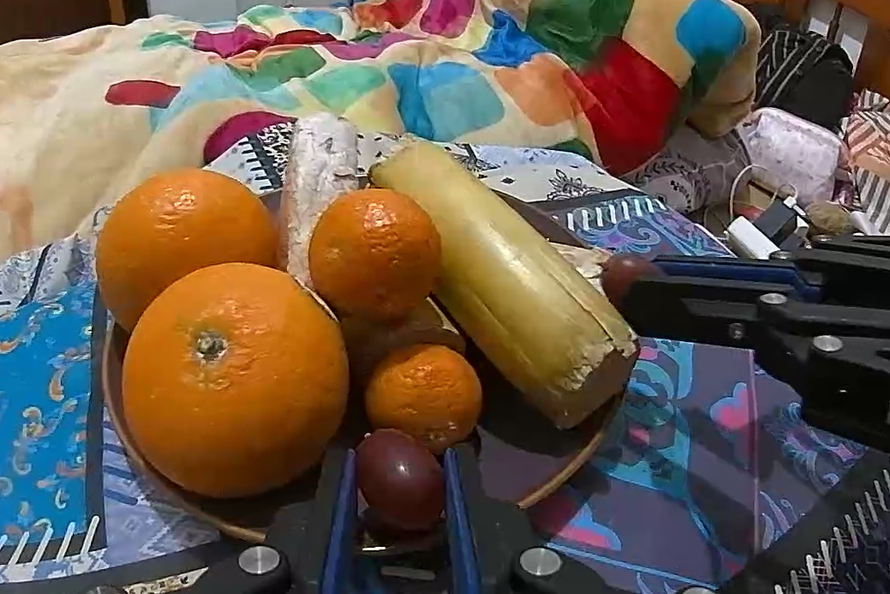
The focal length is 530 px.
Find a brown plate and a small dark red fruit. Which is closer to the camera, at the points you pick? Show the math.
Brown plate: pixel (524, 453), depth ≈ 14.9 cm
Small dark red fruit: pixel (401, 480), depth ≈ 11.3 cm
Comparison: 11.3 < 14.9
Closer to the camera: small dark red fruit
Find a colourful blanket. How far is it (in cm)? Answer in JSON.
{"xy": [6, 147], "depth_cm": 38.0}
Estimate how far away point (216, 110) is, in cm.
37.6
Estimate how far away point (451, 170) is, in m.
0.166
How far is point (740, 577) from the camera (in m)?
0.126
